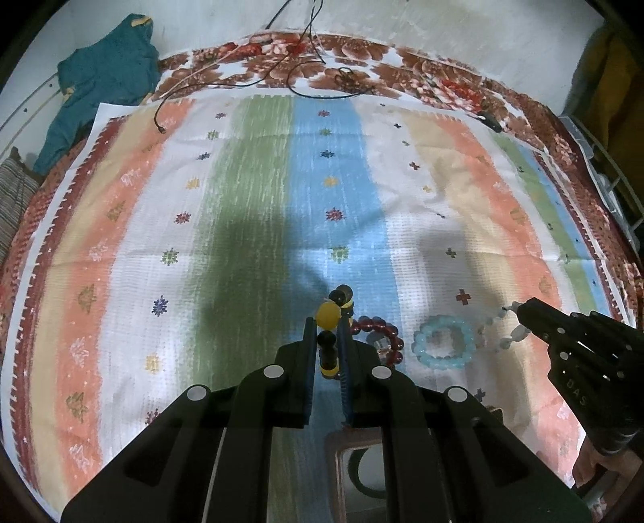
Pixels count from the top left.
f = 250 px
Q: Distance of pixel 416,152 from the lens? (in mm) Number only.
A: 377
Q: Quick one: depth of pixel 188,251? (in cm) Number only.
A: 24.5
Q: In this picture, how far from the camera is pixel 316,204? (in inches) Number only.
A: 11.7
